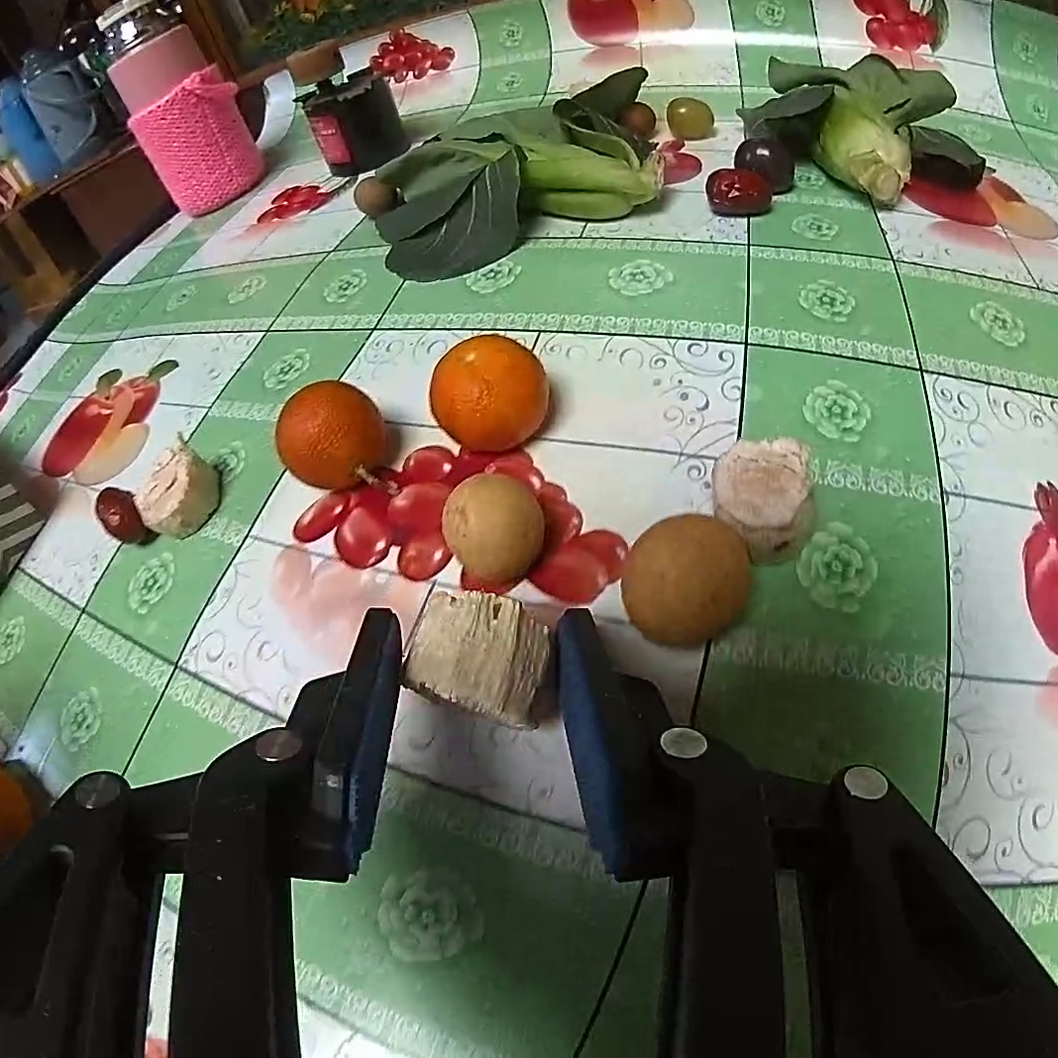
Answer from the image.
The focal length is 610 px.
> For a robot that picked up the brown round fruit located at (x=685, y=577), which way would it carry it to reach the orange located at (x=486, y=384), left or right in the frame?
left
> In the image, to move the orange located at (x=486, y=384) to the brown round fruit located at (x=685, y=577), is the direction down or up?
down
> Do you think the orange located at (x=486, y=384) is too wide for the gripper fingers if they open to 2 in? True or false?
false
